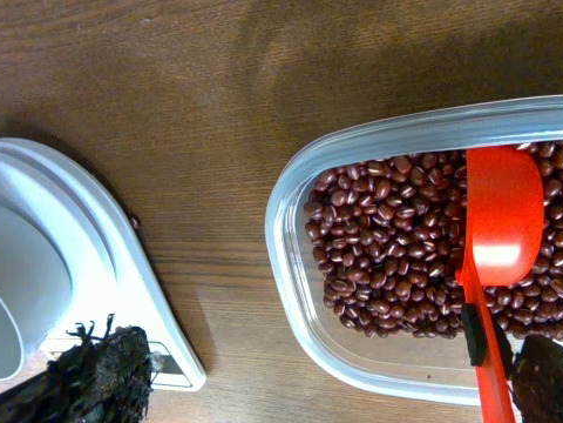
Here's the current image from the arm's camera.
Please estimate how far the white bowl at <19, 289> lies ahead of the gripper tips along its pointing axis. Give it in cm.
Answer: 10.1 centimetres
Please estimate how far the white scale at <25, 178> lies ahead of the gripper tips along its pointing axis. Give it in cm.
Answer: 14.1 centimetres
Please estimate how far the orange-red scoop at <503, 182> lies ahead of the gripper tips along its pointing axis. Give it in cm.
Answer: 5.2 centimetres
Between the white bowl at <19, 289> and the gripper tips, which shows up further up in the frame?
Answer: the white bowl at <19, 289>
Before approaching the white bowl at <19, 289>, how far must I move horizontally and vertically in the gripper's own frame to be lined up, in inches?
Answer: left 7.1 inches / down 2.3 inches
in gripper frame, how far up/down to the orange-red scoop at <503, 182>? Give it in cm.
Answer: up 2.5 centimetres
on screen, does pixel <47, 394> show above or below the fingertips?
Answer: below
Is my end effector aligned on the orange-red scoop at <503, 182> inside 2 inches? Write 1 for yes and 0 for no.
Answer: 0
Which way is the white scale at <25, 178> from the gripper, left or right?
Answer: left
